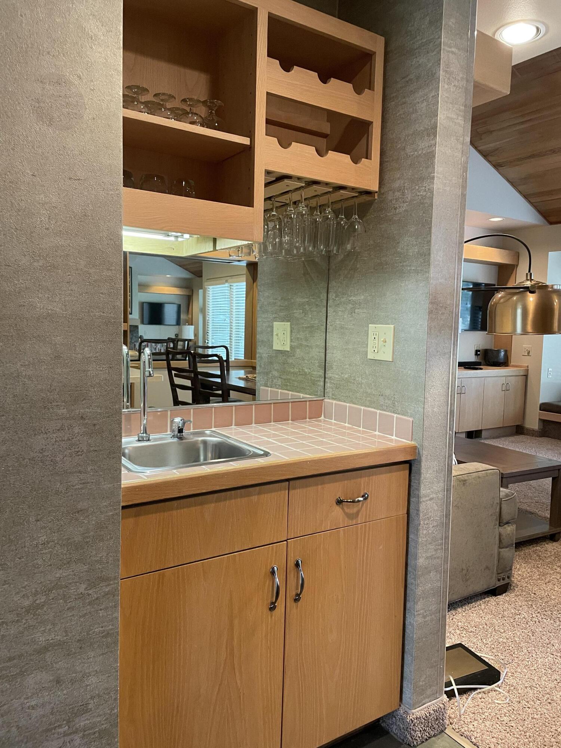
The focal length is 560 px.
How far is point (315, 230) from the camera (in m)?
1.788
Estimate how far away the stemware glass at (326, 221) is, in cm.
176.6
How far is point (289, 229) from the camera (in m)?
1.734
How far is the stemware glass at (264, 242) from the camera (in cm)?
190.3
